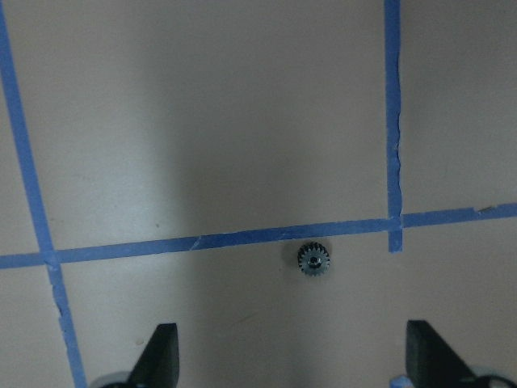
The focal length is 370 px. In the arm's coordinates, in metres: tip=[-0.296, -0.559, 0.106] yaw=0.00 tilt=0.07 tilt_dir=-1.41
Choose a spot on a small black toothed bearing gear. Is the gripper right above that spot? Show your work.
Small black toothed bearing gear: pixel (313, 255)
Spot straight below the gripper: (277, 250)
Error right in the image ≈ 0.023 m
Error up in the image ≈ 0.000 m
Image right, in the arm's axes = (cos(yaw), sin(yaw)) = (cos(0.00), sin(0.00)) = (1.000, 0.000)
Image up, in the arm's axes = (-sin(yaw), cos(yaw)) = (0.000, 1.000)
Move = error right * image right + error up * image up = 0.023 * (1.000, 0.000) + 0.000 * (0.000, 1.000) = (0.023, 0.000) m
Target = tip + move = (-0.296, -0.559) + (0.023, 0.000) = (-0.273, -0.559) m
Length of the move = sqrt(0.023^2 + 0.000^2) = 0.023 m
Lined up (within 0.02 m)? 0.023 >= 0.02, so no
